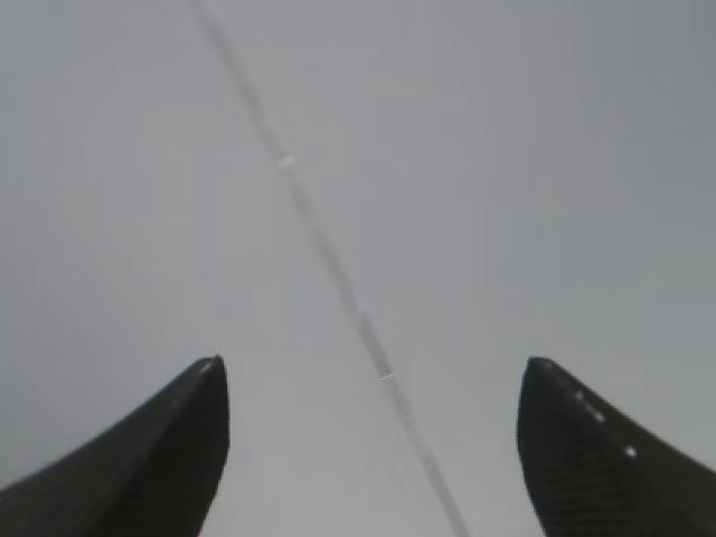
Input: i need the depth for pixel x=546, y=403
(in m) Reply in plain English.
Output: Seen from the camera, pixel x=546, y=403 lies at a depth of 0.102 meters.
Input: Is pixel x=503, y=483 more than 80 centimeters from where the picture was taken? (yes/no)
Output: No
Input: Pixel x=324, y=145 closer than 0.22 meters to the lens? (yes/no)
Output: No
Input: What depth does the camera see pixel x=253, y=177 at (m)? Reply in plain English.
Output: Measured from the camera, pixel x=253, y=177 is 0.413 meters away.
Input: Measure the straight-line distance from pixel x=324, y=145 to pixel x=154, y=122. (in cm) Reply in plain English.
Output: A straight line from pixel x=324, y=145 to pixel x=154, y=122 would be 12.6 centimeters long.
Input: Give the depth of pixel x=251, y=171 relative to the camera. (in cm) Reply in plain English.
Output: Pixel x=251, y=171 lies at roughly 41.3 centimeters from the camera.
